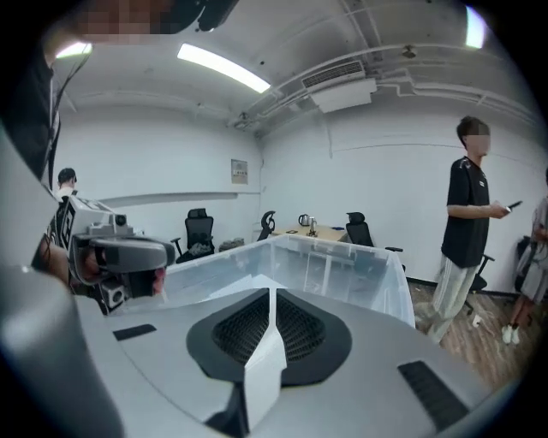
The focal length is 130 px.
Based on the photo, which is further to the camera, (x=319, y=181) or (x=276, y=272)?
(x=319, y=181)

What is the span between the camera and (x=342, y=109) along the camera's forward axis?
1691mm

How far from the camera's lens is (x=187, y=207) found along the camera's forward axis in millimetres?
2124

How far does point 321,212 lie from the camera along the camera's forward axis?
236.7 cm

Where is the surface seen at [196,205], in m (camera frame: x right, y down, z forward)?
(-1.447, -0.323, 2.249)

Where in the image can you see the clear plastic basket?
(342, 275)

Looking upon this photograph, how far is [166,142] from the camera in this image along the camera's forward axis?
1.630m

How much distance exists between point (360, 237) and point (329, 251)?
142.9cm

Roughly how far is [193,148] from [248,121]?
1286mm

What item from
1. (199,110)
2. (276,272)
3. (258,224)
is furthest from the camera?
(258,224)

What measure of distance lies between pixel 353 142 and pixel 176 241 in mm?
3258

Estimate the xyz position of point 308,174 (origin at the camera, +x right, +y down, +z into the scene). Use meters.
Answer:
(0.710, -0.965, 2.431)

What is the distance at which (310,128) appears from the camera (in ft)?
7.318

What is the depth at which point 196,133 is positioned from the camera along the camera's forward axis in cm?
196.8

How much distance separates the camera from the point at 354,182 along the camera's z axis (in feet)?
6.238

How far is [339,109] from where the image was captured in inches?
70.40

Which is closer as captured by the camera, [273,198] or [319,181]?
[319,181]

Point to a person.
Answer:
[466, 215]

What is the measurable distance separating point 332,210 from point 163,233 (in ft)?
9.932
